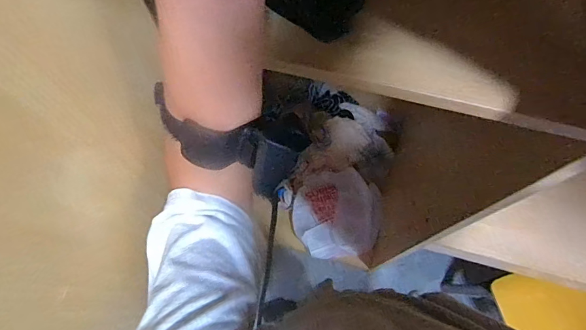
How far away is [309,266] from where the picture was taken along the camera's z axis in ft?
4.68

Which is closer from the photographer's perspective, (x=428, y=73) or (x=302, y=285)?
(x=428, y=73)

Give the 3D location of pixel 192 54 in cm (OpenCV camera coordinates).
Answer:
(-5.5, -6.1, 21.3)

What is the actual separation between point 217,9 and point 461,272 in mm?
1384

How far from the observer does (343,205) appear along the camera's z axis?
4.439 feet

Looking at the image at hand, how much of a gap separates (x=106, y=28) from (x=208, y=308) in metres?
0.19

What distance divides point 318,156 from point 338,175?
9.7 cm

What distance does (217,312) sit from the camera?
25.3cm

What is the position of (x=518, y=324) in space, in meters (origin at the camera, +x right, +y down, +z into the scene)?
(0.578, 0.409, 1.002)

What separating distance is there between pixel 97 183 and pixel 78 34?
0.360 ft

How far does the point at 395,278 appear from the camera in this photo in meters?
1.39

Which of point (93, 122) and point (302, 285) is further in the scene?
point (302, 285)

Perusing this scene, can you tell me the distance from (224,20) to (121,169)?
0.17 metres

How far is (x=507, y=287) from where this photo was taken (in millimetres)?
1011

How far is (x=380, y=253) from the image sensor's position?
4.365 ft

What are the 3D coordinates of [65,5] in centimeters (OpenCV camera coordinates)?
(-12.0, -8.4, 20.5)

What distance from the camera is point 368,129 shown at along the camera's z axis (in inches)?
52.63

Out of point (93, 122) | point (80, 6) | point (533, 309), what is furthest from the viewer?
point (533, 309)

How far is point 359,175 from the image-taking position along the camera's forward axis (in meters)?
1.35

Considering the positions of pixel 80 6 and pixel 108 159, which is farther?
pixel 108 159

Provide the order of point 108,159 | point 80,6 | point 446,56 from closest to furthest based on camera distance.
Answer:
point 80,6
point 108,159
point 446,56

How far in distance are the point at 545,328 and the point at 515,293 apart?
4.00 inches

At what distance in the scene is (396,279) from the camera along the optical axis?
4.568ft
